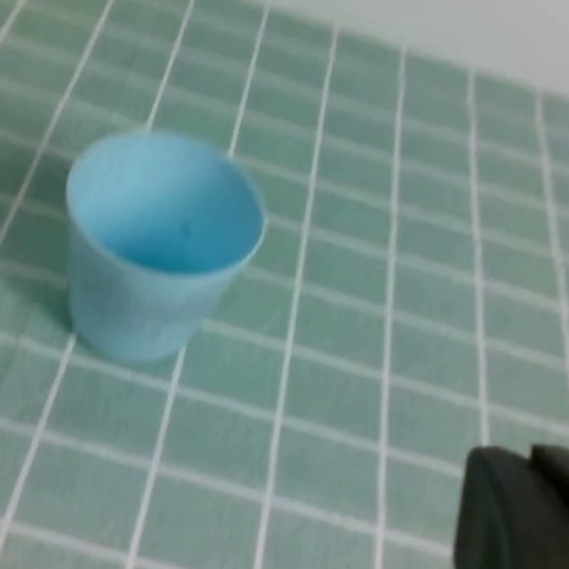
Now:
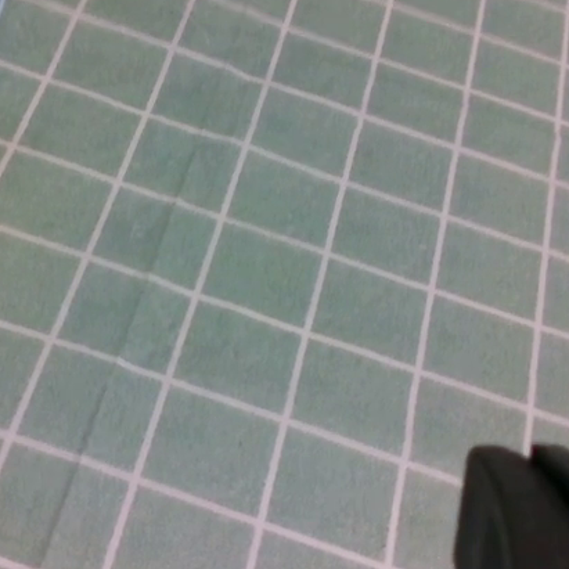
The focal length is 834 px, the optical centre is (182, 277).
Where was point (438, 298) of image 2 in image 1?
[292, 359]
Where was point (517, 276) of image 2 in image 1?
[363, 338]
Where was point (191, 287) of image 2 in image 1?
[62, 349]
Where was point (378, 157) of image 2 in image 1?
hidden
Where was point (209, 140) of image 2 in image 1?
hidden
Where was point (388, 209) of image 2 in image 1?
[247, 279]
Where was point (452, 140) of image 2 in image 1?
[304, 217]
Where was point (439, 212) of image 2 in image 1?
[293, 281]
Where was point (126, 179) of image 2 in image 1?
out of view
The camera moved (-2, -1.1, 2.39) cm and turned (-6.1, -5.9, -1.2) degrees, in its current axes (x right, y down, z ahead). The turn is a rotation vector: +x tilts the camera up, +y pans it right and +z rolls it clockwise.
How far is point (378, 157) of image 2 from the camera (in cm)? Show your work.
Match in image 1: hidden, so can't triangulate
Depth ≈ 41.3 cm
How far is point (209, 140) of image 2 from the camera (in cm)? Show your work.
Match in image 1: hidden, so can't triangulate
Depth ≈ 40.0 cm
